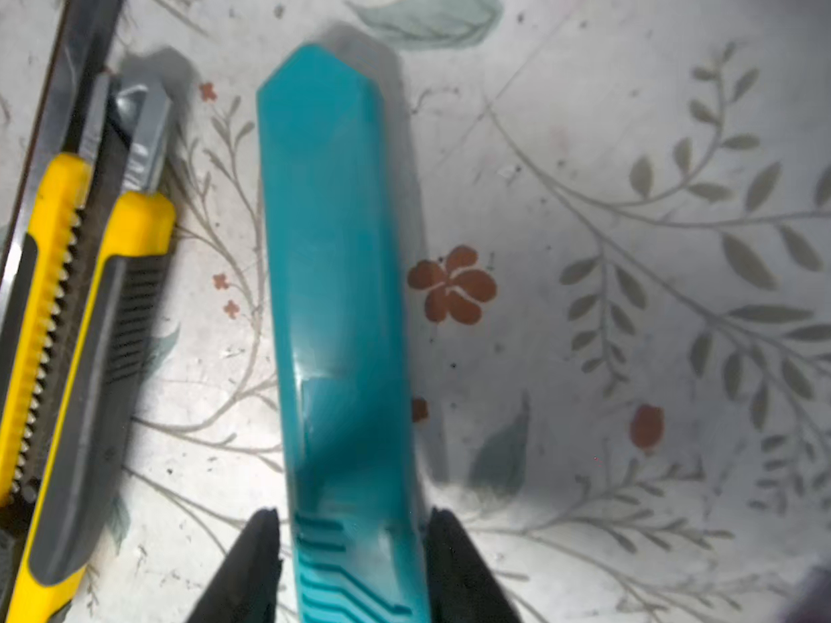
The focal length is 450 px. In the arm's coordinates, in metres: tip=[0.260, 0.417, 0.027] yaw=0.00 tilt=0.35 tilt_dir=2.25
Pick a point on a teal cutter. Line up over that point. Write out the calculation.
Teal cutter: pixel (341, 304)
Going straight down, the gripper lands at: (350, 535)
Gap right in the picture ≈ -0.002 m
Gap up in the picture ≈ 0.046 m
Picture right, in the arm's axes = (cos(yaw), sin(yaw)) = (cos(0.00), sin(0.00)) = (1.000, 0.000)
Picture up, in the arm's axes = (-sin(yaw), cos(yaw)) = (0.000, 1.000)
Move = gap right · picture right + gap up · picture up = -0.002 · (1.000, 0.000) + 0.046 · (0.000, 1.000) = (-0.002, 0.046) m
New position = tip + move = (0.260, 0.417) + (-0.002, 0.046) = (0.258, 0.463) m
Distance to move = √((-0.002)² + 0.046²) = 0.046 m
Lined up to begin with (within 0.02 m)? 0.046 ≥ 0.02, so no
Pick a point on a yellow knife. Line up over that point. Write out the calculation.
Yellow knife: pixel (61, 374)
Going straight down, the gripper lands at: (350, 535)
Gap right in the picture ≈ -0.072 m
Gap up in the picture ≈ 0.025 m
Picture right, in the arm's axes = (cos(yaw), sin(yaw)) = (cos(0.00), sin(0.00)) = (1.000, 0.000)
Picture up, in the arm's axes = (-sin(yaw), cos(yaw)) = (0.000, 1.000)
Move = gap right · picture right + gap up · picture up = -0.072 · (1.000, 0.000) + 0.025 · (0.000, 1.000) = (-0.072, 0.025) m
New position = tip + move = (0.260, 0.417) + (-0.072, 0.025) = (0.188, 0.442) m
Distance to move = √((-0.072)² + 0.025²) = 0.076 m
Lined up to begin with (within 0.02 m)? 0.076 ≥ 0.02, so no
